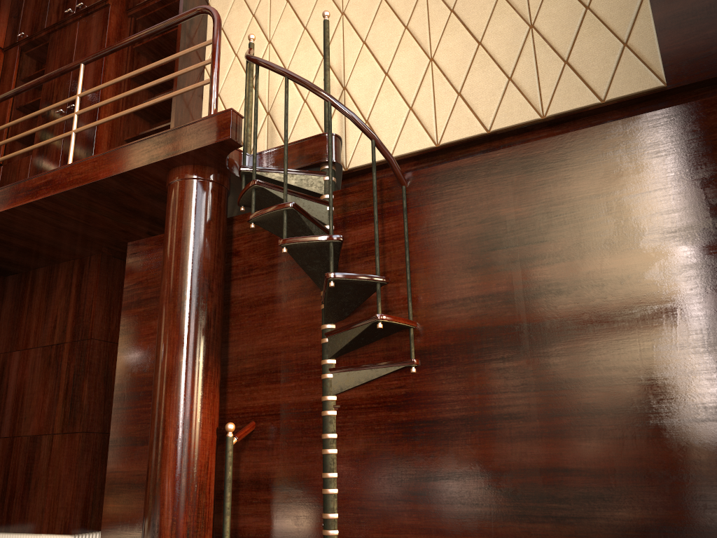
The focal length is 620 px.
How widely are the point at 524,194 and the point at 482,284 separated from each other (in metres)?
0.43

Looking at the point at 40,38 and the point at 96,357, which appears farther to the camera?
the point at 40,38

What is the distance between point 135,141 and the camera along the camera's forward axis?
3216 millimetres

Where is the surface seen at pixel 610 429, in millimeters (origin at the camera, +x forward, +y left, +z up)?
(2276, -923, -586)

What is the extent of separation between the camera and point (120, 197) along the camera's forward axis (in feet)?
11.4

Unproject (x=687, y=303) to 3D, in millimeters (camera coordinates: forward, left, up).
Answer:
(2264, -1201, -126)

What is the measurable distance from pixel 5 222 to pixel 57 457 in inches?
60.6

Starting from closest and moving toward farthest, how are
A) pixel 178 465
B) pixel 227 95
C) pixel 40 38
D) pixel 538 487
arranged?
pixel 538 487
pixel 178 465
pixel 227 95
pixel 40 38

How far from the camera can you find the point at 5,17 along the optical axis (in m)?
5.35

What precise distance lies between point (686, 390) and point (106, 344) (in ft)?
11.7

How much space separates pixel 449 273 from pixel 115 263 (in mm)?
2747

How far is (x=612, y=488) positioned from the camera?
2.22m

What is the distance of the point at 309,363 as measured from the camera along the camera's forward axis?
2.95m

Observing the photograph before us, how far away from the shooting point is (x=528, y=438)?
2401 millimetres

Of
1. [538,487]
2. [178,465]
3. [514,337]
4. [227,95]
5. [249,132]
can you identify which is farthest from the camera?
[227,95]

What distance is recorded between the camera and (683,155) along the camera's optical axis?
2405 mm

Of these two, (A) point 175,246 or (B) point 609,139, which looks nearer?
(B) point 609,139

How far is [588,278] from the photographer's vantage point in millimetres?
2452

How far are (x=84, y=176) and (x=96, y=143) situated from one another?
1.20 metres

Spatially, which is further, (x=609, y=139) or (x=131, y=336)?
(x=131, y=336)

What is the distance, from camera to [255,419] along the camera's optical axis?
301 centimetres

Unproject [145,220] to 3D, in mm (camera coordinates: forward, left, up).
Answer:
(3815, 1306, 299)

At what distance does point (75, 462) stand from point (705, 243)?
3733 millimetres
